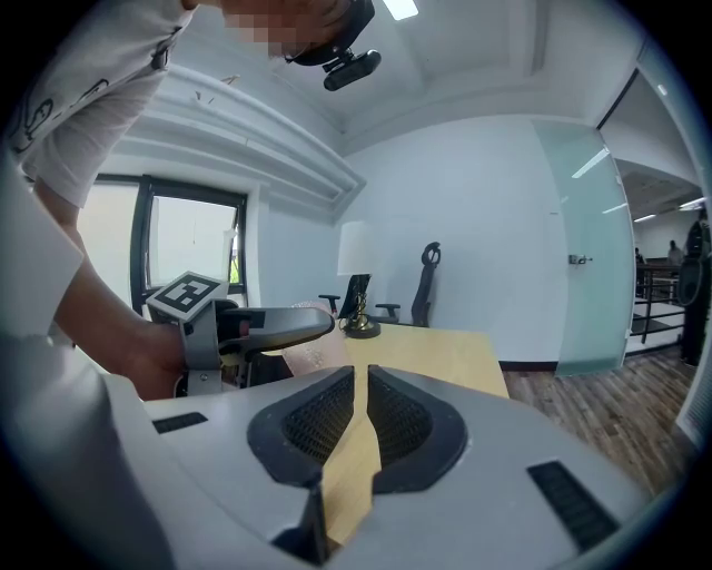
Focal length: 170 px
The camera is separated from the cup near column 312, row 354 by 16 cm.
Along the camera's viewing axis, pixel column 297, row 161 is 129 cm out.
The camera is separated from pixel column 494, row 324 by 118 cm.
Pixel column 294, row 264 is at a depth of 158 cm.
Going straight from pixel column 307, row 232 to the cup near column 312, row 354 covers 175 cm.
